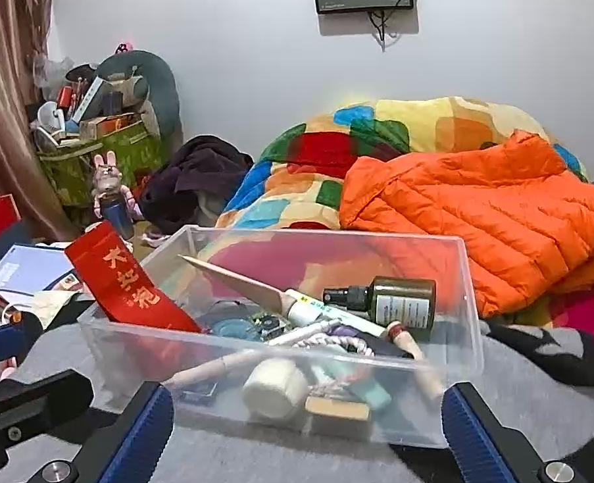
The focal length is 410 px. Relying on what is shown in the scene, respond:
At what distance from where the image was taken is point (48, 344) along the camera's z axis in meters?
0.357

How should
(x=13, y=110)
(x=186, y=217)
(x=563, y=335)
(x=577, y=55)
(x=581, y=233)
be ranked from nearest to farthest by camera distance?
(x=563, y=335) → (x=581, y=233) → (x=186, y=217) → (x=577, y=55) → (x=13, y=110)

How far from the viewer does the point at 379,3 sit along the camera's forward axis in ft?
4.660

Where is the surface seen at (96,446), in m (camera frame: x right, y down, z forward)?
(-0.047, 0.046, 0.077)

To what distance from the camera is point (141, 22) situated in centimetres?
175.8

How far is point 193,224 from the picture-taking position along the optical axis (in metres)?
1.109

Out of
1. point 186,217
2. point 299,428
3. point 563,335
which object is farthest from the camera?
point 186,217

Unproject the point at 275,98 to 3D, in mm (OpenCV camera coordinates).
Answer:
(-98, -668, 1814)

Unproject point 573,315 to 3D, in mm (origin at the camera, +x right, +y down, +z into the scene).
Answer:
(391, 95, 472)

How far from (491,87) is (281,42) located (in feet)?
3.069

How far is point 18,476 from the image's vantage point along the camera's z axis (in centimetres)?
20.3

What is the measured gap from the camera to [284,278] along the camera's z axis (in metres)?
0.376

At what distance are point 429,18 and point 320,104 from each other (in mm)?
636

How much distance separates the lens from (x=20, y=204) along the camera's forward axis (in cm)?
162.8

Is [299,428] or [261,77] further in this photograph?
[261,77]

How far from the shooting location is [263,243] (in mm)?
368

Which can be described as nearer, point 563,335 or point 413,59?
point 563,335

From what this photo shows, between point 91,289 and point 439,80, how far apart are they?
168.4 centimetres

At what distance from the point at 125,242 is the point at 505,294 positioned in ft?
3.436

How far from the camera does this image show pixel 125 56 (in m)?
1.782

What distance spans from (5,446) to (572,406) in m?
0.319

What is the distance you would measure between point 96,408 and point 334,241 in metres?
0.241

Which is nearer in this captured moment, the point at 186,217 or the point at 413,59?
the point at 186,217
